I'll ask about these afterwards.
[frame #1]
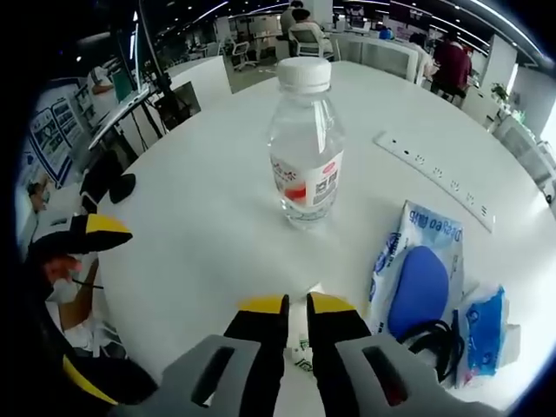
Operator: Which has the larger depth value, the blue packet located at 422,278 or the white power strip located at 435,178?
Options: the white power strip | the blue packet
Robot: the white power strip
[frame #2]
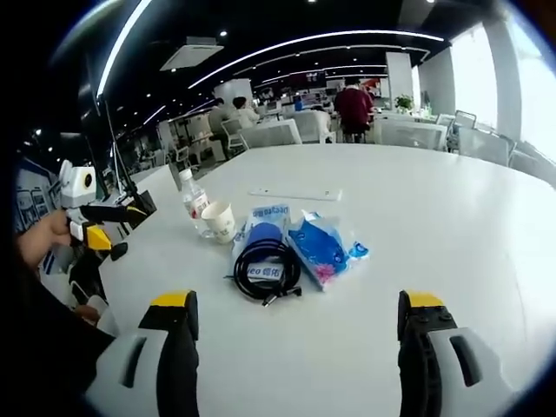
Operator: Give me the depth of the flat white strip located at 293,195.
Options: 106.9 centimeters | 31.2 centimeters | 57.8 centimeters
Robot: 57.8 centimeters
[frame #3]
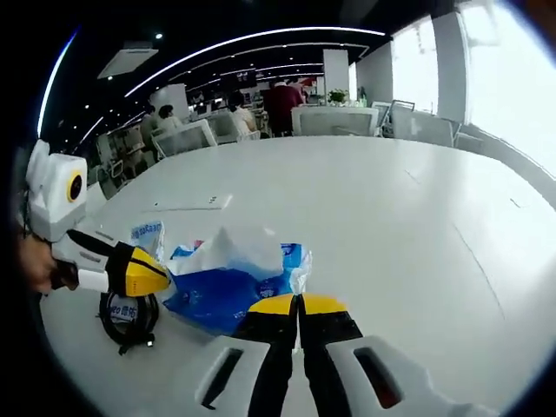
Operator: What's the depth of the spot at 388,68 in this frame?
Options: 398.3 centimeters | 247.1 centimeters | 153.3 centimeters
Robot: 247.1 centimeters
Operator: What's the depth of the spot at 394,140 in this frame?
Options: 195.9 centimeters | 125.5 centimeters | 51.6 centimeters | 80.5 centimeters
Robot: 80.5 centimeters
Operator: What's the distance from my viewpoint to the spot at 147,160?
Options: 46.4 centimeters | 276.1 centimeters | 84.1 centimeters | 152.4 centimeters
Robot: 276.1 centimeters
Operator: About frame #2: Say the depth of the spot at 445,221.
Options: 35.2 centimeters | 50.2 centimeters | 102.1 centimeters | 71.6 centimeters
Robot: 35.2 centimeters
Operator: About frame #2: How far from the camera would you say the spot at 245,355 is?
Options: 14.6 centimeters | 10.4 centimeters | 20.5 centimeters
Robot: 20.5 centimeters
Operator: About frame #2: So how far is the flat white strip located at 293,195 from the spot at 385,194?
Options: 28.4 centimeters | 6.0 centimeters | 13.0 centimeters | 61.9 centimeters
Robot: 28.4 centimeters
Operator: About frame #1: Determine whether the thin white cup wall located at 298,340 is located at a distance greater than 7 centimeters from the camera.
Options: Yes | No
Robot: Yes
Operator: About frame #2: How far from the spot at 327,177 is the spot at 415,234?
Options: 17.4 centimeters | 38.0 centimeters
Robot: 38.0 centimeters
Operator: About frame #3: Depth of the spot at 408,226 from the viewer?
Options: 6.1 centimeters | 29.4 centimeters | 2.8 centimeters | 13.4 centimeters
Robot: 29.4 centimeters
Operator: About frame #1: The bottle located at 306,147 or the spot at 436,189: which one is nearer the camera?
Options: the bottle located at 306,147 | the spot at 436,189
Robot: the bottle located at 306,147
